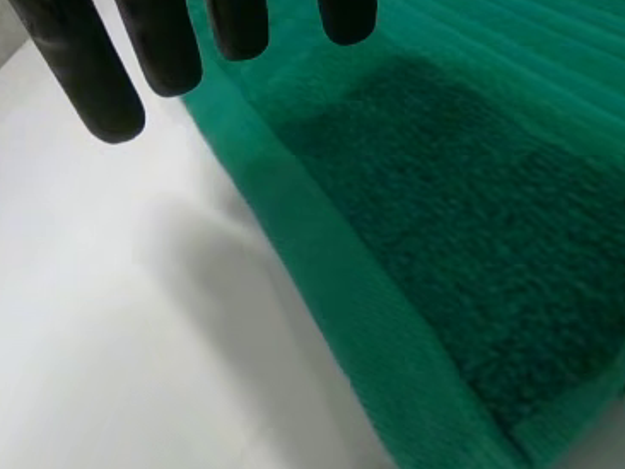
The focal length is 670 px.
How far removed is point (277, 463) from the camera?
0.15 m

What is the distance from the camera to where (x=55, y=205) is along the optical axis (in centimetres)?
31.5

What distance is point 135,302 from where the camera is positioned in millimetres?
220

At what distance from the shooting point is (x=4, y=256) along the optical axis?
0.32m

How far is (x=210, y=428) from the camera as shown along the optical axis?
0.16 metres

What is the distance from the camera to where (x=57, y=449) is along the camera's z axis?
199 millimetres

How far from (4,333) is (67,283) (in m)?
0.04

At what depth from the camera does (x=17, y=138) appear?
424mm

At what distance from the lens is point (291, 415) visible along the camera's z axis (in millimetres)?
152

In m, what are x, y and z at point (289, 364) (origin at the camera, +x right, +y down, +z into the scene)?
(-0.005, 0.031, 0.162)

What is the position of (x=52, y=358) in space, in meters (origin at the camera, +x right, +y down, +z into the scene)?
(-0.088, 0.042, 0.232)

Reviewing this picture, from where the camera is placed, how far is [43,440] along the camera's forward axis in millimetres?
206

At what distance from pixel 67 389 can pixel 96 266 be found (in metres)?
0.05

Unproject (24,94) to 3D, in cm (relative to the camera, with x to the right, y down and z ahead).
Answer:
(-20.2, -9.8, 48.3)
